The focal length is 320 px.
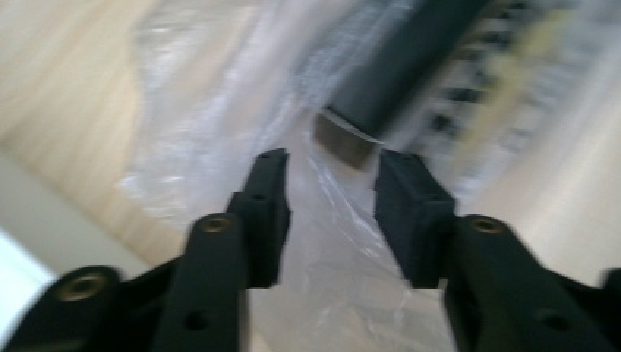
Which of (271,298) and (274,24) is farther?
(274,24)

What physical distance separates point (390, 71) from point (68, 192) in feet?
0.64

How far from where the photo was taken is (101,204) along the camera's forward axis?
0.18 metres

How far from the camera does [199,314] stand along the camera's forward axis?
5.2 cm

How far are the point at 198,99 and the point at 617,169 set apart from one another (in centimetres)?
23.5

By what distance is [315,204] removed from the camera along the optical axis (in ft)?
0.57

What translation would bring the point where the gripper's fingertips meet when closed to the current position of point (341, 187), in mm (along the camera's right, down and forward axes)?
(7, 4, 64)

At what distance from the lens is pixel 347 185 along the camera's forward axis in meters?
0.17

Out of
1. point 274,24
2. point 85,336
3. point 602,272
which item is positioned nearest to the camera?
point 85,336

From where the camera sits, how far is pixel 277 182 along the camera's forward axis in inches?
3.53

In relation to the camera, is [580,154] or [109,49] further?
[109,49]

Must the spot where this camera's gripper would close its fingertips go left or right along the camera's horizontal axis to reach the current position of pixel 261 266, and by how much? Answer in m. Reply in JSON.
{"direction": "left", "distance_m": 0.023}

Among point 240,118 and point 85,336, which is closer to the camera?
point 85,336

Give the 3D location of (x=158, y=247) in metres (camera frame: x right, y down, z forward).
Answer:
(-0.085, 0.040, 0.178)

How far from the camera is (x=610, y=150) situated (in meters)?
0.17

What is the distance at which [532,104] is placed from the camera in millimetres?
174

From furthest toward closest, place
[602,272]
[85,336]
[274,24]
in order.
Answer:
[274,24], [602,272], [85,336]

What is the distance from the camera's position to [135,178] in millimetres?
187

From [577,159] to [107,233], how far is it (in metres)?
0.26

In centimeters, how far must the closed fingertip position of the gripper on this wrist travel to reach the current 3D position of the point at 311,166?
6.9

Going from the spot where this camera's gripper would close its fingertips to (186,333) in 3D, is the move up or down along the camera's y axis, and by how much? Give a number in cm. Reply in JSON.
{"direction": "down", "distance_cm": 2.2}

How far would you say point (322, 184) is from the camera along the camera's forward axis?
177 millimetres

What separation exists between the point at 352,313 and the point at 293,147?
94 mm

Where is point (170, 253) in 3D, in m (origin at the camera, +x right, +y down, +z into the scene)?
(-0.078, 0.043, 0.176)

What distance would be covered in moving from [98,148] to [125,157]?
19 mm

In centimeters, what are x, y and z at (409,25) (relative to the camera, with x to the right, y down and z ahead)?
(4.8, -7.3, 15.3)

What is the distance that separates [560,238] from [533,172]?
3.6 cm
